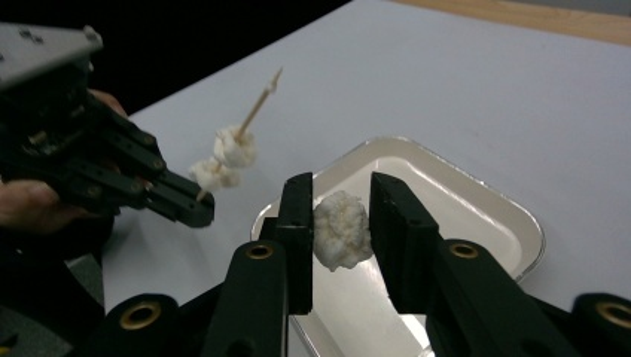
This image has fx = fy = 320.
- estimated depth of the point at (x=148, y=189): 19.5cm.
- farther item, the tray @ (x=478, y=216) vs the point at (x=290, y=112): The point at (x=290, y=112).
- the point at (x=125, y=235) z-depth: 30.3cm.
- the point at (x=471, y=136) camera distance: 27.6cm.
